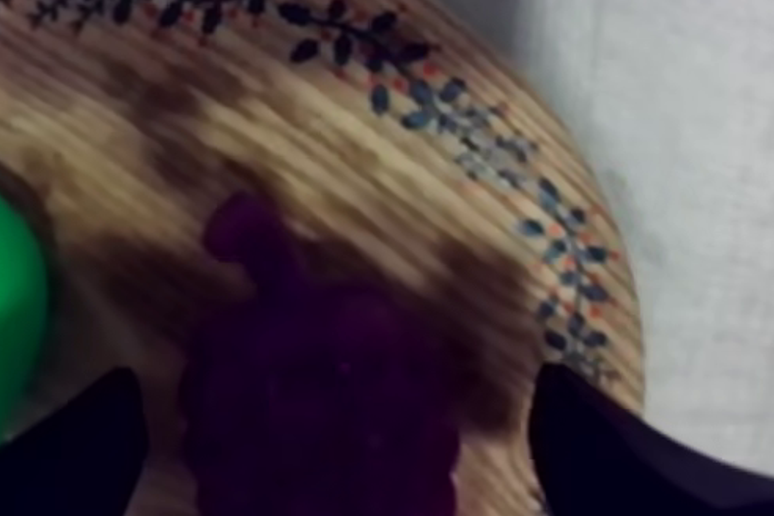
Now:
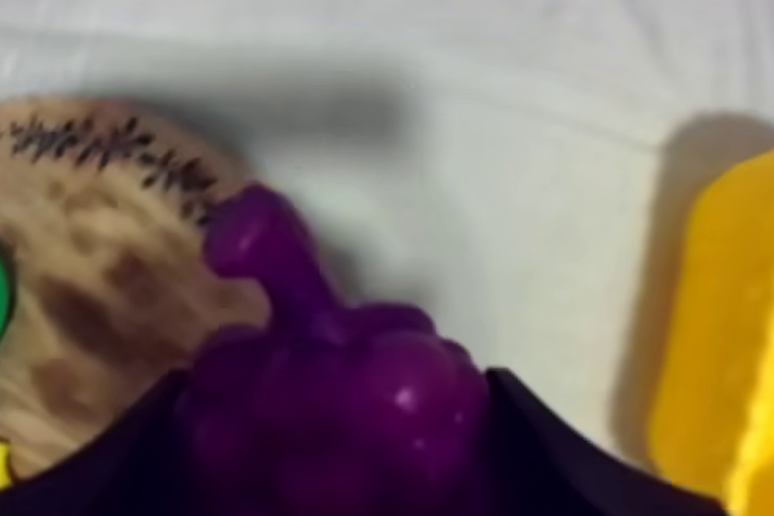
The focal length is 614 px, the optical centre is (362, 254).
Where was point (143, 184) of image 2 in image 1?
[293, 57]
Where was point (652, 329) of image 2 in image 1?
out of view
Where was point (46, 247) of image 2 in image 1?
[106, 183]
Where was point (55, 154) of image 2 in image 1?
[114, 19]
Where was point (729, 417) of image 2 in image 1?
out of view
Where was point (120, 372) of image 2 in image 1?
hidden
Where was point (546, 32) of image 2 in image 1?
out of view
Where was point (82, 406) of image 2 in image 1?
hidden
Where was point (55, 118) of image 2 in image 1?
out of view
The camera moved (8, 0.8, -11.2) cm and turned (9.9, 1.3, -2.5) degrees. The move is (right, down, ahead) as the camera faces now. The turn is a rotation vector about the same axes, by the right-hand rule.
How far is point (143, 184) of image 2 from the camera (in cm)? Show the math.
Same point in image 1: (293, 57)
Lens distortion: too large to triangulate
Depth by eye: about 26.6 cm
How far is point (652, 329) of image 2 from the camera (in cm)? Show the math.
Same point in image 1: out of view, so can't triangulate
Depth by eye: about 30.7 cm
